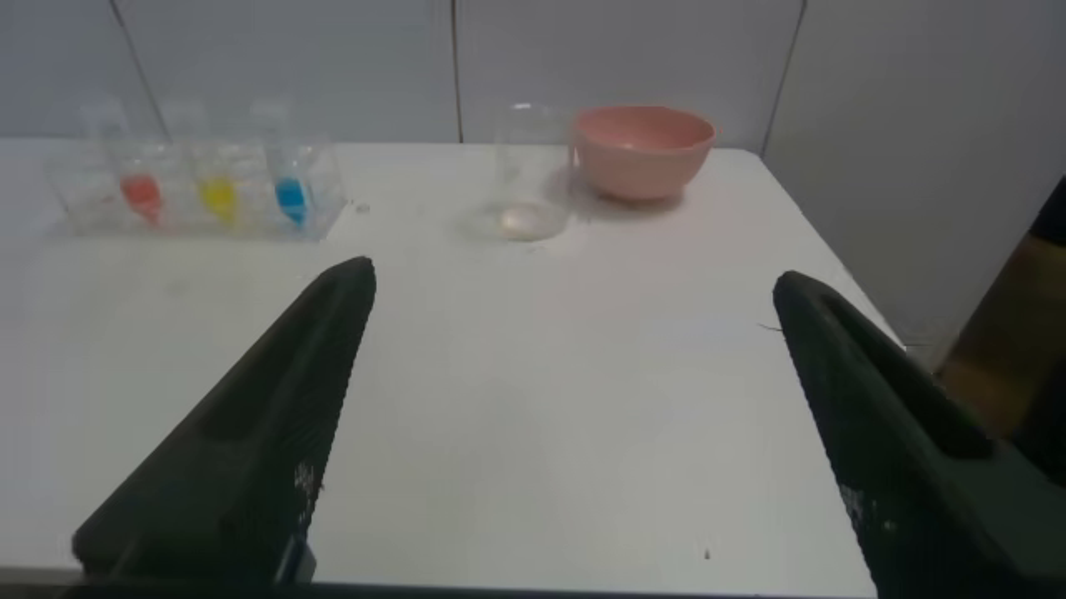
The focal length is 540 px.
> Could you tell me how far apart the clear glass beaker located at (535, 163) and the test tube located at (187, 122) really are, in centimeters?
46.5cm.
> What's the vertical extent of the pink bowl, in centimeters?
7.4cm.
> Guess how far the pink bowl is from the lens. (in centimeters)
50.9cm.
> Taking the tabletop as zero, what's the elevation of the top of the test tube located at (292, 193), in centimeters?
8.3cm.
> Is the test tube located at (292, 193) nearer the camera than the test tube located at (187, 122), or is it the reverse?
The test tube located at (292, 193).
